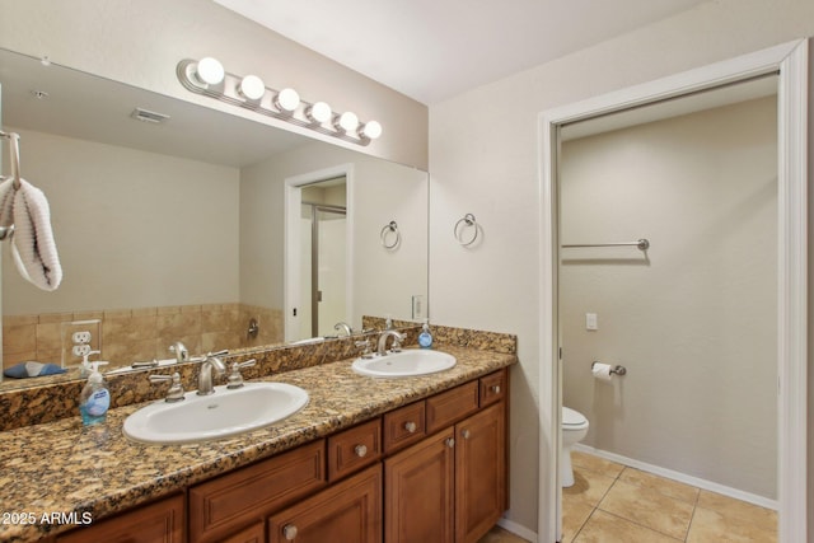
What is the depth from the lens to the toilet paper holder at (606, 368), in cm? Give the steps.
Edge pixels: (591, 368), (626, 373)
True size across the view: about 24.3 cm
Apparent size = sqrt((626 - 591)^2 + (373 - 368)^2) = 35 px
Focal length: about 390 px
Depth = focal length * true size / apparent size = 390 * 24.3 / 35 = 270.8 cm
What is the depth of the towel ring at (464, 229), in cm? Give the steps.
Edge pixels: (467, 213), (467, 247)
True size across the view: about 19.5 cm
Apparent size = 247 - 213 = 34 px
Depth = focal length * true size / apparent size = 390 * 19.5 / 34 = 223.7 cm
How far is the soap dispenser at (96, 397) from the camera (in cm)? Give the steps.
Edge pixels: (97, 361), (90, 425)
True size across the view: about 17.9 cm
Apparent size = sqrt((97 - 90)^2 + (425 - 361)^2) = 64 px
Depth = focal length * true size / apparent size = 390 * 17.9 / 64 = 109.1 cm
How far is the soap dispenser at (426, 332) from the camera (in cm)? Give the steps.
Edge pixels: (425, 320), (425, 348)
True size across the view: about 16.0 cm
Apparent size = 348 - 320 = 28 px
Depth = focal length * true size / apparent size = 390 * 16.0 / 28 = 222.9 cm
